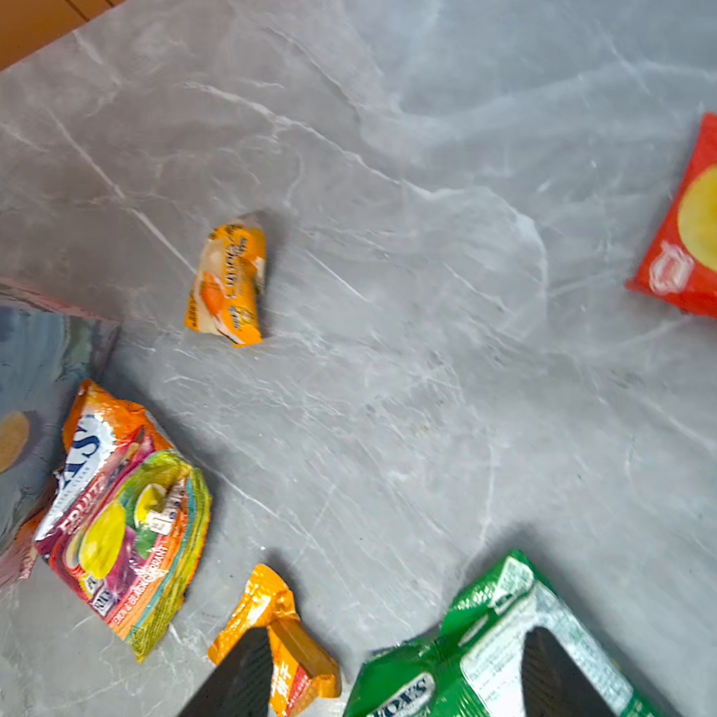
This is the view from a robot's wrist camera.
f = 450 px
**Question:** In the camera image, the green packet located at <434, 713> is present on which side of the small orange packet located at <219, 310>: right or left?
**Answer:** right

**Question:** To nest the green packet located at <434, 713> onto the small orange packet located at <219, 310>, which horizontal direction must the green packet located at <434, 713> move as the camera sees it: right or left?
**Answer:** left

